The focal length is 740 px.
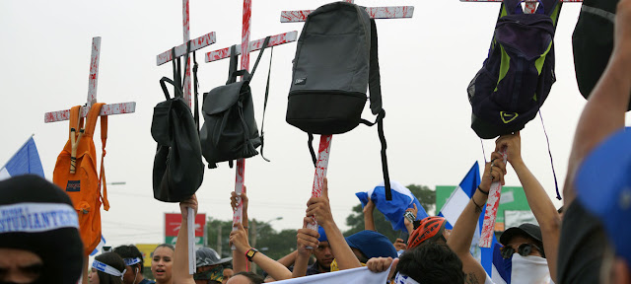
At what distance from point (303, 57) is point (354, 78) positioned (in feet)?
1.23

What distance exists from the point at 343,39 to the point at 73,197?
2269mm

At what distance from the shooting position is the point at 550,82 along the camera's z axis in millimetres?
3533

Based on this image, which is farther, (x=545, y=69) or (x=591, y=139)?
(x=545, y=69)

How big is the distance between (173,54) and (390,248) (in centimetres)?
196

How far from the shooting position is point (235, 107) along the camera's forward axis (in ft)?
14.4

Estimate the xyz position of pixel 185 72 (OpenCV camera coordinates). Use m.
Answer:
(-0.85, -0.46, 4.88)

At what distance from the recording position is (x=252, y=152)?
438 centimetres

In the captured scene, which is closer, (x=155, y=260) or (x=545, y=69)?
(x=545, y=69)

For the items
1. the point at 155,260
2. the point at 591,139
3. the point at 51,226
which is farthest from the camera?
the point at 155,260

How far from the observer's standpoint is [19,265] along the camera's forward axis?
1.84 m

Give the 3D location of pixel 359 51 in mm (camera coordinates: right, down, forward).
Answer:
(233, -480, 3963)

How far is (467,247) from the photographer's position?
3.77 m

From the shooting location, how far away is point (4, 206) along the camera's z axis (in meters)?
1.87

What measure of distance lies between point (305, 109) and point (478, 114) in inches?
36.9

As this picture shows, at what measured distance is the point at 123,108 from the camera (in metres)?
5.00

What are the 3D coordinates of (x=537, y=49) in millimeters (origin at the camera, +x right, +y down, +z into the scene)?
(1035, -429, 3467)

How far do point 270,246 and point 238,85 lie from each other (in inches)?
2423

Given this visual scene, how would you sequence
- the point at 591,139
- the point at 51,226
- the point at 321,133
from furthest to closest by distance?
1. the point at 321,133
2. the point at 51,226
3. the point at 591,139

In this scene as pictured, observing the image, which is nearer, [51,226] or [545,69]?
[51,226]

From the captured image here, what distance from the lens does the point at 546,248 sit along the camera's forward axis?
296 cm

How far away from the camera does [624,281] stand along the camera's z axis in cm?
84

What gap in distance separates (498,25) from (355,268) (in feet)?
4.58
